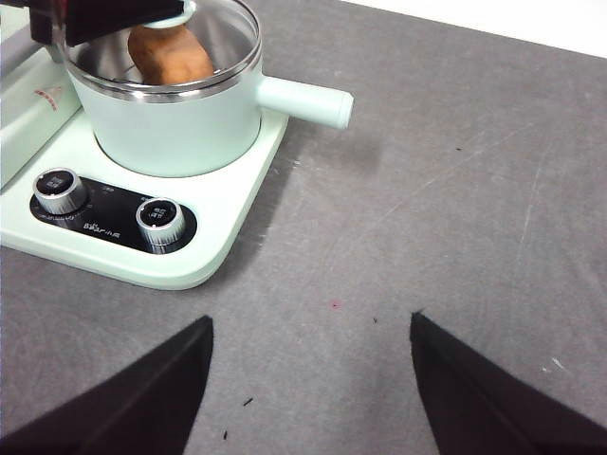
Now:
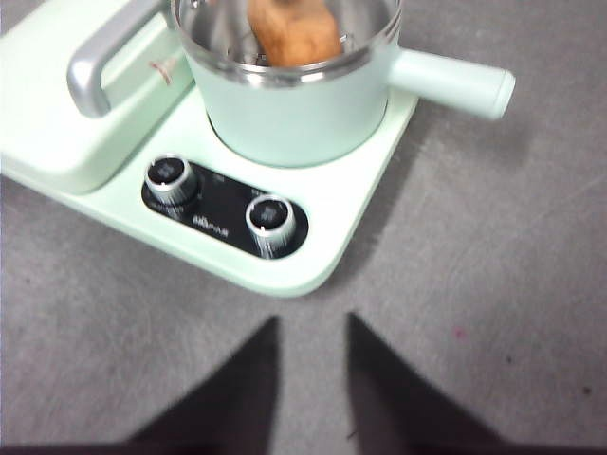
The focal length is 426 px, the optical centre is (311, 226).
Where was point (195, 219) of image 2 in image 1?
[86, 225]
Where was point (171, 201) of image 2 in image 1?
[61, 210]
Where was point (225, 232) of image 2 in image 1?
[116, 234]
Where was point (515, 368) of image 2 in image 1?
[380, 327]
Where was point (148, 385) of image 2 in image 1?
[44, 390]
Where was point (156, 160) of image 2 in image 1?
[45, 174]
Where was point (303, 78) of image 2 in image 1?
[181, 94]
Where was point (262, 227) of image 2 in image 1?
[152, 225]
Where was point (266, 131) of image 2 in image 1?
[152, 142]
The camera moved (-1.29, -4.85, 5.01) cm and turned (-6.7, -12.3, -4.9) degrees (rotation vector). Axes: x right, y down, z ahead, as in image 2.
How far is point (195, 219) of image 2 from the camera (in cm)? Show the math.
In image 1: (86, 225)
Lens distortion: small
With the camera's turn undone = (86, 225) rotated by (6.7, 12.3, 4.9) degrees = (194, 163)
Shift in y = 163 − 219 = -56 px
Pixels from centre = 163 − 226 = -63 px
Depth = (focal length × move down − pixels from centre × move ahead) ÷ shift = (426 × (-4.85) − (-63) × 5.01) ÷ (-56) = (-2066.1 − (-315.63)) ÷ (-56) = -1750.47 ÷ (-56) = 31.3 cm
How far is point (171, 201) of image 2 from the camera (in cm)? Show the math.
In image 1: (61, 210)
Lens distortion: small
With the camera's turn undone = (61, 210) rotated by (6.7, 12.3, 4.9) degrees = (173, 147)
Shift in y = 147 − 201 = -54 px
Pixels from centre = 147 − 226 = -79 px
Depth = (focal length × move down − pixels from centre × move ahead) ÷ shift = (426 × (-4.85) − (-79) × 5.01) ÷ (-54) = (-2066.1 − (-395.79)) ÷ (-54) = -1670.31 ÷ (-54) = 30.9 cm
